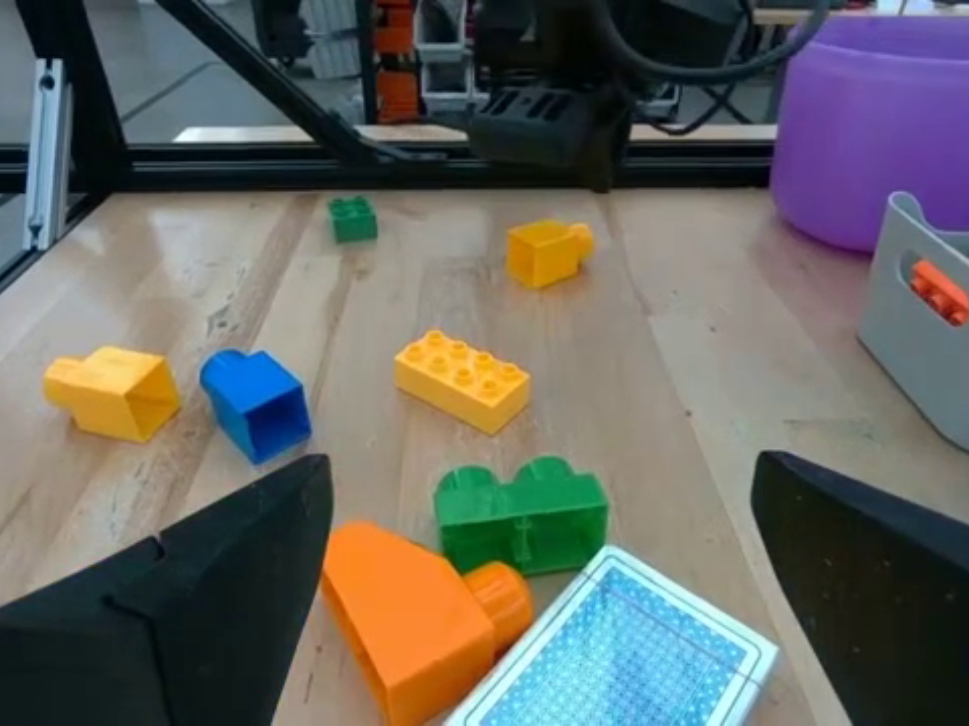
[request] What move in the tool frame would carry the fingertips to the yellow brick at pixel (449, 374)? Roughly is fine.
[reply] Move the gripper 25 mm to the left, 61 mm down and 205 mm forward.
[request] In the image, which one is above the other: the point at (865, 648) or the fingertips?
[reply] In the image, the fingertips are above the point at (865, 648).
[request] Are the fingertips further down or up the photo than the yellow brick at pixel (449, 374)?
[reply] In the photo, the fingertips appear further down.
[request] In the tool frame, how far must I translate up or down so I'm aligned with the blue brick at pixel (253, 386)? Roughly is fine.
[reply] The up/down offset of the blue brick at pixel (253, 386) from the tool axis, in the gripper frame, is 57 mm down.
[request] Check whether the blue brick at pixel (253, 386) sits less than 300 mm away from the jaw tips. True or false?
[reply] True
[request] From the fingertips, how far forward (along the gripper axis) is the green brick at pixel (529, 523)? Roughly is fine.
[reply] 109 mm more.
